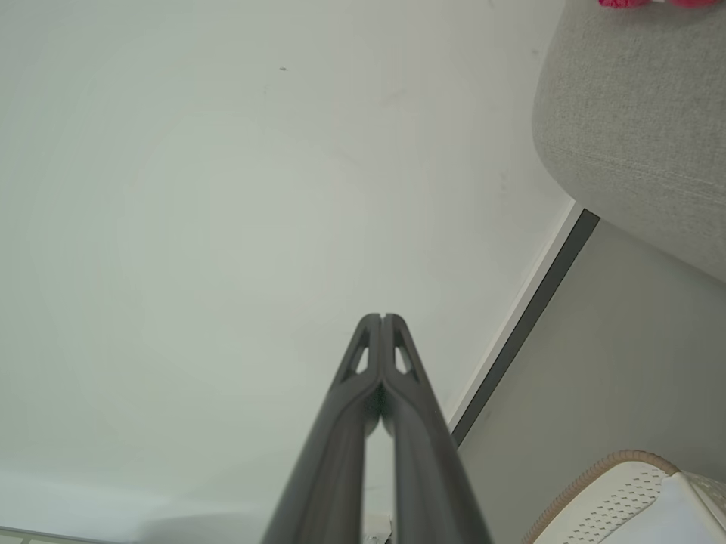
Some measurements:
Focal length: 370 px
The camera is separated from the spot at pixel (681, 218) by 0.211 m.
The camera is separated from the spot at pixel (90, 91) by 0.549 m.
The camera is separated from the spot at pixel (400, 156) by 0.607 m.
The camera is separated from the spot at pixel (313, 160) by 0.605 m.
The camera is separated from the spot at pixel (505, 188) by 0.638 m.
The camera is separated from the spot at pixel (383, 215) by 0.647 m.
